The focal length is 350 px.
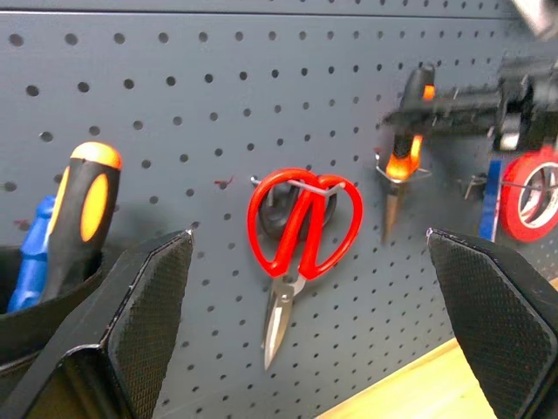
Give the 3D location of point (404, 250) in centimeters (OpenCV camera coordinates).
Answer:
(13.2, 4.0, 35.8)

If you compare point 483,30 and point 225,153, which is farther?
point 483,30

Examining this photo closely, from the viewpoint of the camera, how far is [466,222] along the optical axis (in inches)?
15.23

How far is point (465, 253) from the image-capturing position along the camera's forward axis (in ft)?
0.281

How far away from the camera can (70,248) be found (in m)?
0.156

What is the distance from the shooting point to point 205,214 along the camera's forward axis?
0.250 metres

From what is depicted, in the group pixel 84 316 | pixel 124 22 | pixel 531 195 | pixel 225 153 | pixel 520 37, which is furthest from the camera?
pixel 531 195

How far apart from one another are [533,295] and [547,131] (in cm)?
21.0

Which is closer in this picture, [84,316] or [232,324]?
[84,316]

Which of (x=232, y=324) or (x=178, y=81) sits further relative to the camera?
(x=232, y=324)

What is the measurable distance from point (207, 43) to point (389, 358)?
1.251 ft

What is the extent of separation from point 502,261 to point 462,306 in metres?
0.018

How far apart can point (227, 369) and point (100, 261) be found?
0.606 feet

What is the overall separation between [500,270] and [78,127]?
0.217m

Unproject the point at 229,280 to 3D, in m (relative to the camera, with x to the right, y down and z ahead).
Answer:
(-0.039, 0.055, 0.276)

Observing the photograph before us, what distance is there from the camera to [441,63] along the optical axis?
12.17 inches

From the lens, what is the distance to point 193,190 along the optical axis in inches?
9.51

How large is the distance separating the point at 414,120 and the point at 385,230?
11.2 centimetres

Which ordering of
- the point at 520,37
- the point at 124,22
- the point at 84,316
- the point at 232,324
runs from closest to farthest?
the point at 84,316 → the point at 124,22 → the point at 232,324 → the point at 520,37

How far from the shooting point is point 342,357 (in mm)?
366

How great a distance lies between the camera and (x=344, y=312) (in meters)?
0.349

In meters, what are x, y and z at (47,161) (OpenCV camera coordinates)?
(-0.134, -0.030, 0.198)

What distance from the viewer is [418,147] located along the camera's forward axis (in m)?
0.288
